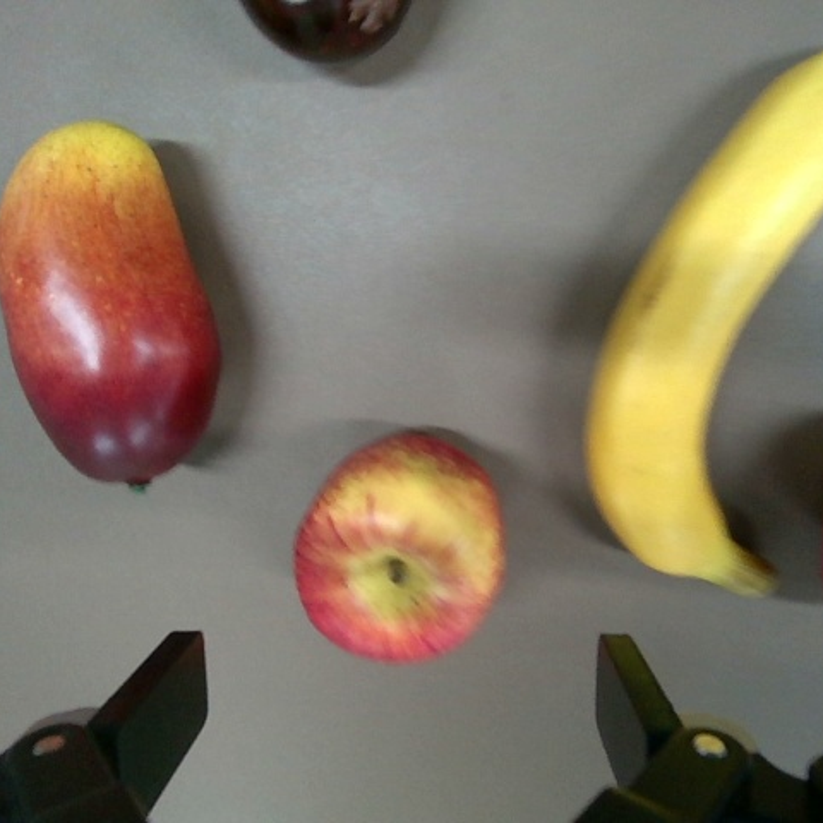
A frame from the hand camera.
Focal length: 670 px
jaw alignment to the banana	9.5 centimeters right / 9.2 centimeters up
fingertip-to-apple lateral offset	0.3 centimeters left
end effector to the banana axial	4.9 centimeters
approach-axis distance from the jaw tips to the apple	4.5 centimeters
